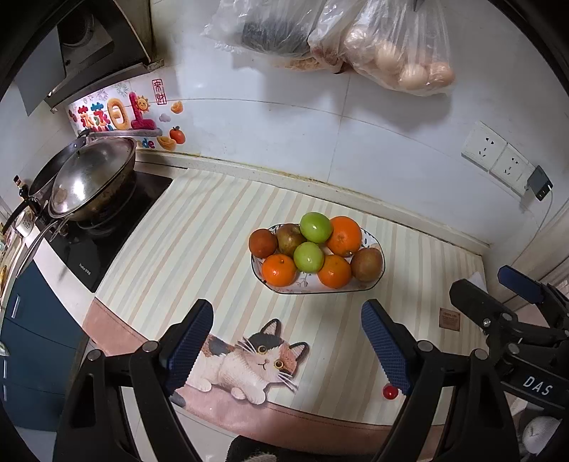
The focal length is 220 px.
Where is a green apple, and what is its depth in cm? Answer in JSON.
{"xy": [309, 255], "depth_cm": 36.8}
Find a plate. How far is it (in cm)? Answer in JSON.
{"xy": [307, 283], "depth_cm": 41.5}
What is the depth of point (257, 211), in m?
0.52
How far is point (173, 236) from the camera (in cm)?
47.1
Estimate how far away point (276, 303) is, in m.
0.40
